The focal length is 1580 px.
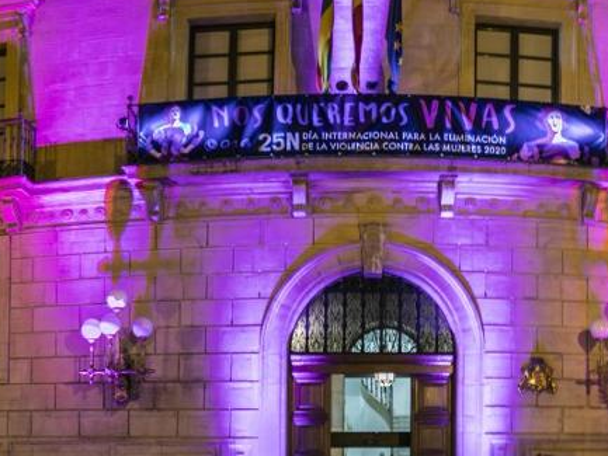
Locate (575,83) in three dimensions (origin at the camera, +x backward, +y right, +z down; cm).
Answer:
(-2690, 465, -248)

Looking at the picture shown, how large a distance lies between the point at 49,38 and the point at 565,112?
9297mm

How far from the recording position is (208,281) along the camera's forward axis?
26790mm

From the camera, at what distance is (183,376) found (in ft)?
87.9

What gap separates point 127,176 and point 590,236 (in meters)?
7.92

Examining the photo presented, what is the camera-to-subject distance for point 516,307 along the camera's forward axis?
86.5 feet

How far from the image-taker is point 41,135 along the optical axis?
2826cm

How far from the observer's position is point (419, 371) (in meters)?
26.3

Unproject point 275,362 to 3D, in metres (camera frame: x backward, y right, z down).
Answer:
(-26.40, -0.45, 2.22)

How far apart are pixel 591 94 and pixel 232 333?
7.34 m

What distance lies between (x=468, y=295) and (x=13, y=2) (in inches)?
384

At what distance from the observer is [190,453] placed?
26.6 meters

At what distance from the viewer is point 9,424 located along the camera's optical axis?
28.0m

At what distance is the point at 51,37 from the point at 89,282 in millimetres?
4493

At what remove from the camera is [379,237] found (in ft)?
85.7

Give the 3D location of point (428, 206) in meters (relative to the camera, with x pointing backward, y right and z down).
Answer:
(-26.22, 2.08, -0.35)

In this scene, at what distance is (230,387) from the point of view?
86.8 ft

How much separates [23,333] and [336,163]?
654cm
